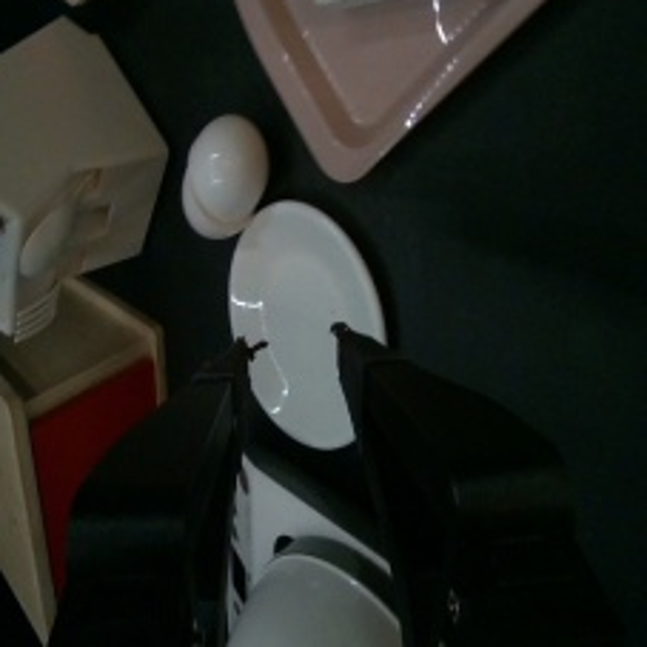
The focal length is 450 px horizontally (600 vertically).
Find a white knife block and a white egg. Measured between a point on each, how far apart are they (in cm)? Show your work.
White knife block: pixel (47, 161), depth ≈ 23.0 cm
White egg: pixel (223, 169), depth ≈ 20.8 cm
Gap across the image ≈ 9.5 cm
Depth gap = 23.0 − 20.8 = 2.2 cm
Total distance = √(gap across the image² + depth gap²) = √(9.5² + 2.2²) = 9.8 cm
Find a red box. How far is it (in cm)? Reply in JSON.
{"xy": [18, 431], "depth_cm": 26.3}
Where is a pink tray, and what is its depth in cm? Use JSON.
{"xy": [403, 32], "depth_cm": 17.1}
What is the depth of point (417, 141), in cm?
17.7
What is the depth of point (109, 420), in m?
0.304
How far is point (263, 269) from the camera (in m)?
0.241
